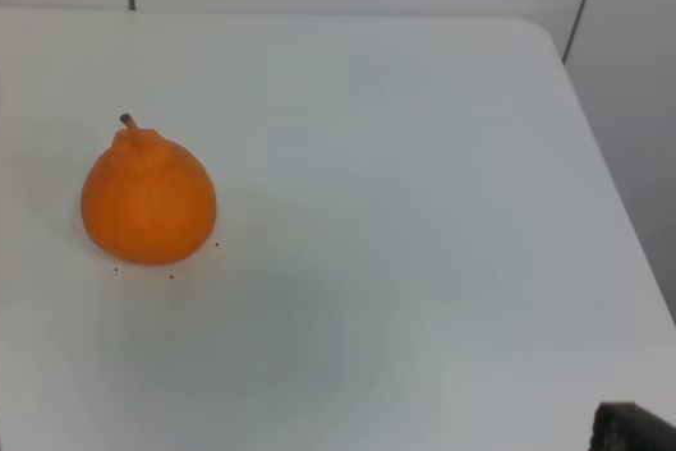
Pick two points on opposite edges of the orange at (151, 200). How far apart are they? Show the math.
True size: about 7.6 cm
Opposite edges: (119, 258), (182, 146)
Apparent size = sqrt((182 - 119)^2 + (258 - 146)^2) = 129 px
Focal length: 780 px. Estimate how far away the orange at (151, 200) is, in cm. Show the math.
Depth = focal length * true size / apparent size = 780 * 7.6 / 129 = 46.0 cm
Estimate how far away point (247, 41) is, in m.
0.646
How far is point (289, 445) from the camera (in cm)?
40.6
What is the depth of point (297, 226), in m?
0.511
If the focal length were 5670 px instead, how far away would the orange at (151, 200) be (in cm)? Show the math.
Depth = focal length * true size / apparent size = 5670 * 7.6 / 129 = 334.0 cm
